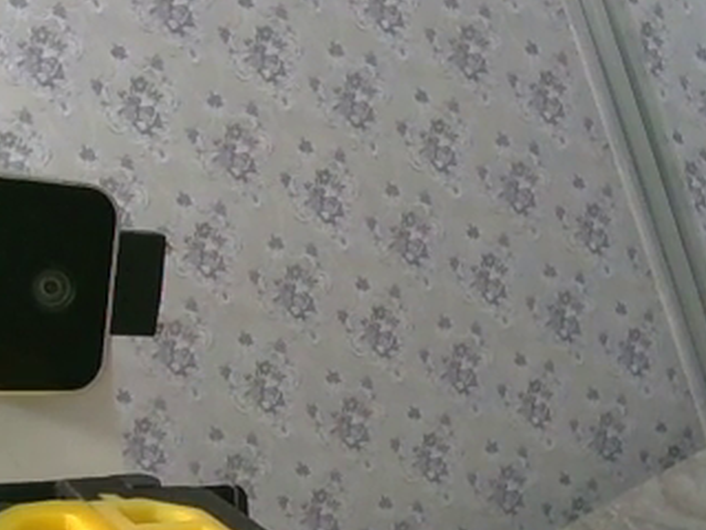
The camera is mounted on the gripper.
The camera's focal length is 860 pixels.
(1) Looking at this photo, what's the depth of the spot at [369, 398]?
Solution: 78.2 centimetres
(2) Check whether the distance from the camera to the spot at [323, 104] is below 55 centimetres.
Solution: no
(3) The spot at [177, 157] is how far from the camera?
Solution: 72.8 centimetres
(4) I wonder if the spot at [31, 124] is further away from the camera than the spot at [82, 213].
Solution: yes
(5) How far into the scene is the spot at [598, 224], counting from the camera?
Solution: 85.7 centimetres
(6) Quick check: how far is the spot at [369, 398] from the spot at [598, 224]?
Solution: 27.9 centimetres
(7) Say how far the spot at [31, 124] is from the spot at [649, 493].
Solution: 62.2 centimetres
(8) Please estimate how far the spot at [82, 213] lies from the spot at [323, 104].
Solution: 61.8 centimetres
